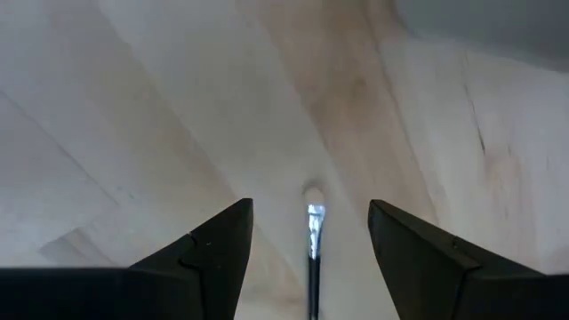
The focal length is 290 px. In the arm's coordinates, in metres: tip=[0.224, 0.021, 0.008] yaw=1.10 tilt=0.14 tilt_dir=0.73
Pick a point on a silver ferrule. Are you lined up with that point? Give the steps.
Silver ferrule: at (316, 210)
Going straight down, the gripper lands at: (301, 181)
Gap right in the image ≈ 0.007 m
Gap up in the image ≈ -0.016 m
Image right, in the arm's axes = (cos(yaw), sin(yaw)) = (cos(1.10), sin(1.10)) = (0.454, 0.891)
Image up, in the arm's axes = (-sin(yaw), cos(yaw)) = (-0.891, 0.454)
Move = gap right * image right + gap up * image up = 0.007 * (0.454, 0.891) + (-0.016) * (-0.891, 0.454) = (0.017, -0.001) m
New position = tip + move = (0.224, 0.021) + (0.017, -0.001) = (0.241, 0.020) m
Length of the move = sqrt(0.017^2 + (-0.001)^2) = 0.017 m
Lined up (within 0.02 m)? 0.017 < 0.02, so yes
